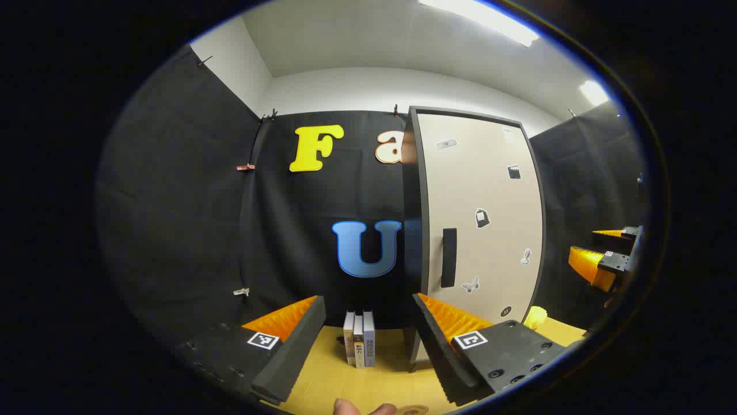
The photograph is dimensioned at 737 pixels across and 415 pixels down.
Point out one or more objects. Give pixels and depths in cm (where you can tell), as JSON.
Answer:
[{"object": "cabinet", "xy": [481, 219], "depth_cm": 37.6}, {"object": "coaster", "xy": [412, 410]}, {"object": "dark vertical handle", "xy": [448, 257], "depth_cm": 35.3}, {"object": "yellow wooden tabletop", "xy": [345, 380]}]

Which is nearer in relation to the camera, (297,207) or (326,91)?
(297,207)

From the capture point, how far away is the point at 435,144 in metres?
0.42

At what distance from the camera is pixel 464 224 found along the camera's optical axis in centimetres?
38.0

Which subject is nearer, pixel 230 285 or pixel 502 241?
pixel 502 241

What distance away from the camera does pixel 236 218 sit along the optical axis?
2.450ft

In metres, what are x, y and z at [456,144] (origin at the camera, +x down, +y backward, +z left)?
(-0.192, -0.410, -0.230)

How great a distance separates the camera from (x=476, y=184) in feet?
1.27

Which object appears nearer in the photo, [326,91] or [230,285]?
[230,285]

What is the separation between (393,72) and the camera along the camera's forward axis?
3.467ft

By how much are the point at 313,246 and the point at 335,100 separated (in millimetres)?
1054

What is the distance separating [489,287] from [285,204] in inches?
35.99

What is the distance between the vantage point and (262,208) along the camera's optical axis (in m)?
0.83

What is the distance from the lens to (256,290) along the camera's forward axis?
0.75 meters

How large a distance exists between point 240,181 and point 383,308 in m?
1.04

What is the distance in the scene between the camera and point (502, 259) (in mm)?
354

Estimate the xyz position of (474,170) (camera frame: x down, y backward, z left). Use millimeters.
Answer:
(-113, -394, -267)

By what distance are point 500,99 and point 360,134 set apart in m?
1.41
